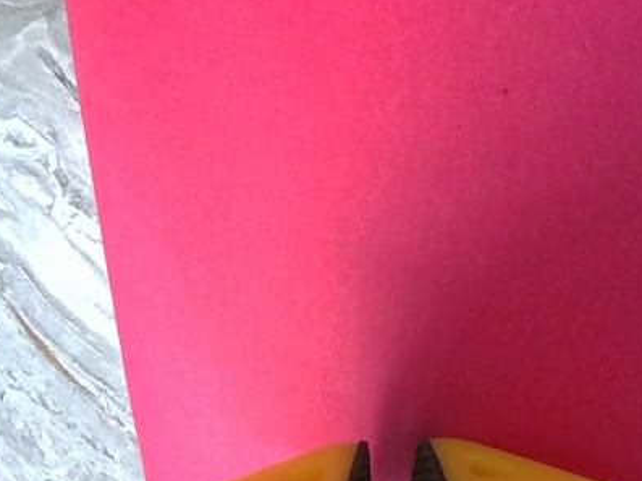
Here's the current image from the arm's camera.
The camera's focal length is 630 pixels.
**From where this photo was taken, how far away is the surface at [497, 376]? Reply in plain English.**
The surface at [497, 376] is at a depth of 8.1 centimetres.

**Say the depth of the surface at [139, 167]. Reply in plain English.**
The distance between the lens and the surface at [139, 167] is 10.3 centimetres.

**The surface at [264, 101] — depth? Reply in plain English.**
The camera is separated from the surface at [264, 101] by 8.6 centimetres.

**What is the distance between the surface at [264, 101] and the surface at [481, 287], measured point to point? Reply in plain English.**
The actual distance between the surface at [264, 101] and the surface at [481, 287] is close to 3.8 centimetres.

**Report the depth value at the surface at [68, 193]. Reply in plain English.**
From the lens, the surface at [68, 193] is about 11.5 centimetres away.

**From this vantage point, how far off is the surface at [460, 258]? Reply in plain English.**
In this image, the depth of the surface at [460, 258] is roughly 7.8 centimetres.

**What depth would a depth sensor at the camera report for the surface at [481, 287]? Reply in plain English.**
Measured from the camera, the surface at [481, 287] is 7.8 centimetres away.

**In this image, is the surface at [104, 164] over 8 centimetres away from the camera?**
Yes.

